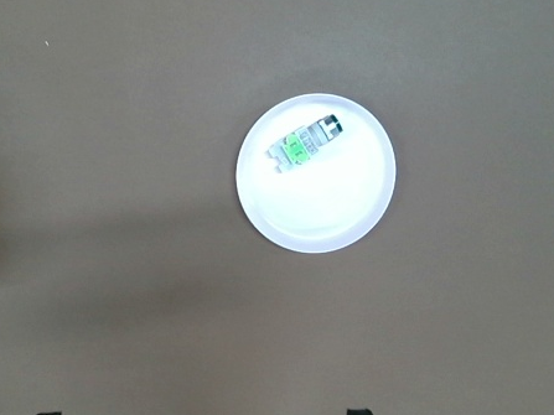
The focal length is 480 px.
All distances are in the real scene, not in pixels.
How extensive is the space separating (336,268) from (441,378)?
0.209 m

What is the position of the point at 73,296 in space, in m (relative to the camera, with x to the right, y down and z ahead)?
(-0.262, 0.115, 0.592)

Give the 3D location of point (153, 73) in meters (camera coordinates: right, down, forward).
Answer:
(-0.144, -0.154, 0.557)

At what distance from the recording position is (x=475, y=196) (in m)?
0.597

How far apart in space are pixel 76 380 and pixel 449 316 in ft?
1.633

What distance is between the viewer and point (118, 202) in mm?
577

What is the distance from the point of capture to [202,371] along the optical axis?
2.018 ft

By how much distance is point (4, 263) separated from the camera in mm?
581

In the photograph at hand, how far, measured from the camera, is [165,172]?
575 mm

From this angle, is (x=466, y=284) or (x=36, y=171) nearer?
(x=36, y=171)

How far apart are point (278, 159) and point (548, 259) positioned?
0.357m

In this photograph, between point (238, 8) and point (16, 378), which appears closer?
point (238, 8)

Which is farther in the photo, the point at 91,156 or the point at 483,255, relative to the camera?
the point at 483,255

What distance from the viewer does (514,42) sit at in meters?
0.573

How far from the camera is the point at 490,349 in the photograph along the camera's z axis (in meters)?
0.629

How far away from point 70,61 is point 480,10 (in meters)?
0.466

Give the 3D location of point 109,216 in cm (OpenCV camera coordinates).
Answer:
(-20.7, 1.1, 57.9)

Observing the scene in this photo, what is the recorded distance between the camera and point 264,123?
1.832 ft

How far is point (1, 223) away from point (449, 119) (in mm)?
557

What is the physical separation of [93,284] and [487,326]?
1.663ft

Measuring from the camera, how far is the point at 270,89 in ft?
1.859
